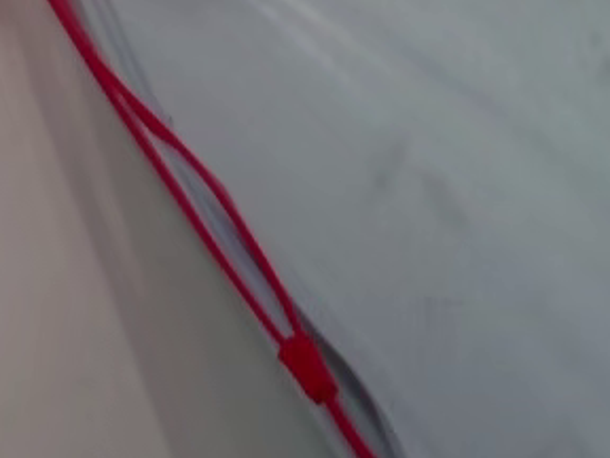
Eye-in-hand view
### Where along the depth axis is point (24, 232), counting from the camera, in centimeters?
Point (24, 232) sits about 28.5cm away.

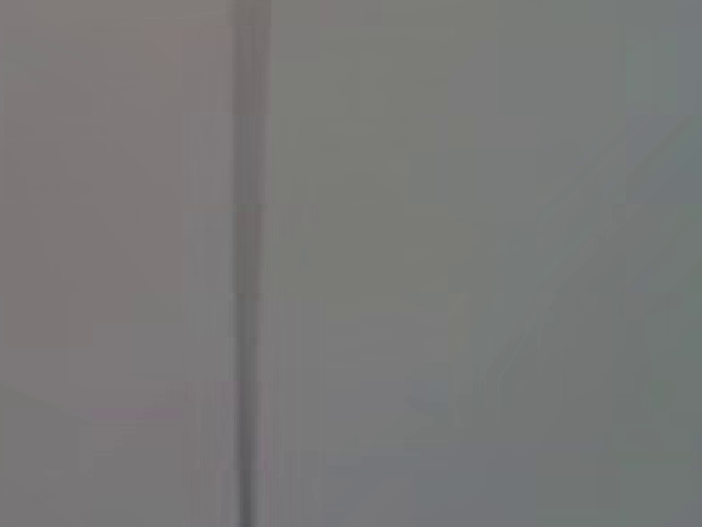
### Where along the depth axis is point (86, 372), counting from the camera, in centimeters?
Point (86, 372) sits about 38.6cm away.

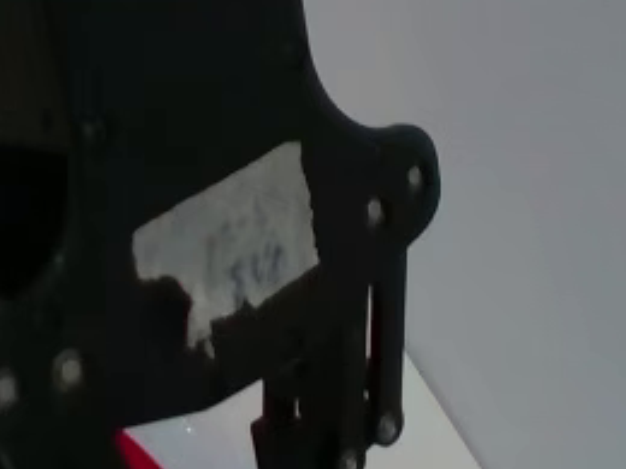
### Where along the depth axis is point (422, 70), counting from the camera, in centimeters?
Point (422, 70) sits about 52.4cm away.

